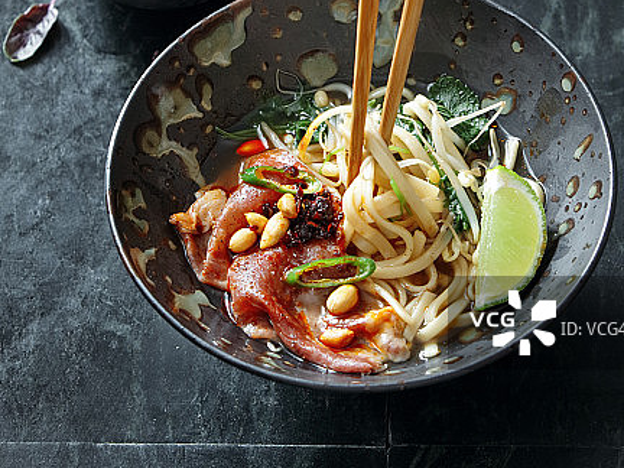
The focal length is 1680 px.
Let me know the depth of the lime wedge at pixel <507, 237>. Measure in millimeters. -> 703
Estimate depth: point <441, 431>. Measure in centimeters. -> 72.4
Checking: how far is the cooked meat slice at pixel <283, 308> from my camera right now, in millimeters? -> 696
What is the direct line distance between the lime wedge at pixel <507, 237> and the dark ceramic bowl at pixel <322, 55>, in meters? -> 0.138
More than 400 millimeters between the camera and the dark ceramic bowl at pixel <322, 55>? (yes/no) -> yes
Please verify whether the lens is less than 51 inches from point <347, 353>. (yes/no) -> yes
